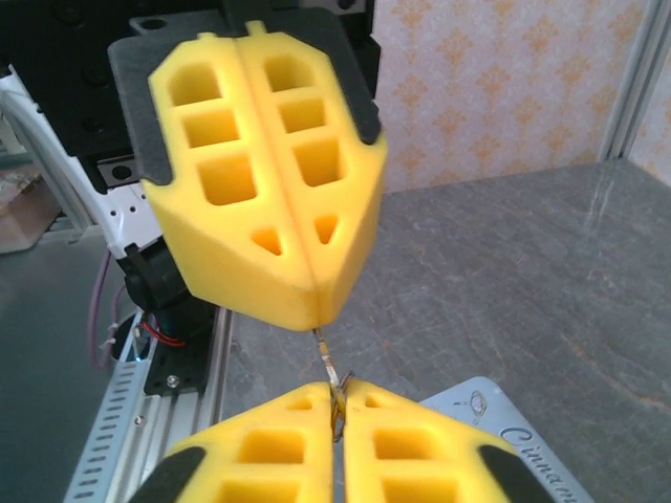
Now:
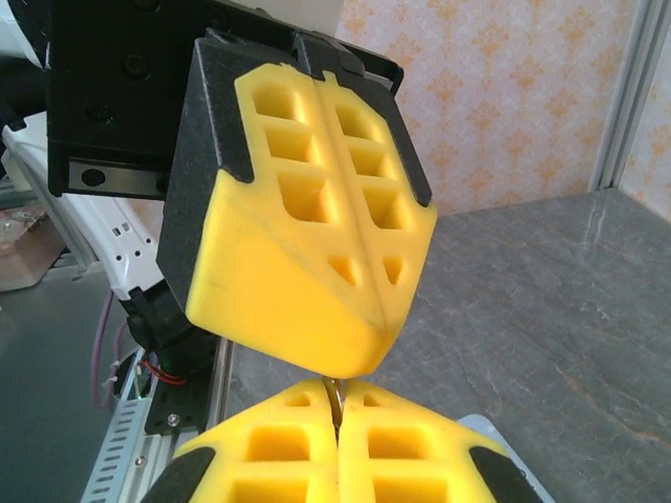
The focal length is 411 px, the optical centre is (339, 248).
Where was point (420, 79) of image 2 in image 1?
[429, 38]
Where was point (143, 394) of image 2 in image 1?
[141, 356]
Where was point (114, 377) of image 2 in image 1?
[112, 339]
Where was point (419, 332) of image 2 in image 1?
[423, 298]
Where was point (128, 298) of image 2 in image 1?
[124, 255]
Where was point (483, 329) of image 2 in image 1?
[488, 296]
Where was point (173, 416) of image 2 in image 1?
[172, 377]
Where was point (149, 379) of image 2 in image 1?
[148, 342]
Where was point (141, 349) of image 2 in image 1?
[139, 311]
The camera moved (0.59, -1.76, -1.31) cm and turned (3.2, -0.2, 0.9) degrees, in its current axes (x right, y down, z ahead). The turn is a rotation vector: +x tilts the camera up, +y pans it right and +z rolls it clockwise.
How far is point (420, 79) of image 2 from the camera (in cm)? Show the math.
Match in image 1: (429, 38)
Lens distortion: small
With the camera's turn undone = (429, 38) rotated by (-3.2, 0.2, -0.9) degrees = (425, 65)
Disparity in y = 65 − 79 = -14 px
Pixels from centre = 65 − 248 = -183 px
Depth = (focal length × move down − pixels from centre × move ahead) / disparity = (411 × (-1.76) − (-183) × (-1.31)) / (-14) = (-723.36 − 239.73) / (-14) = -963.09 / (-14) = 68.8 cm
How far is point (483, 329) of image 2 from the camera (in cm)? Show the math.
Match in image 1: (488, 296)
Lens distortion: small
With the camera's turn undone = (488, 296) rotated by (-3.2, 0.2, -0.9) degrees = (492, 317)
Disparity in y = 317 − 329 = -12 px
Pixels from centre = 317 − 248 = 69 px
Depth = (focal length × move down − pixels from centre × move ahead) / disparity = (411 × (-1.76) − 69 × (-1.31)) / (-12) = (-723.36 − (-90.39)) / (-12) = -632.97 / (-12) = 52.7 cm
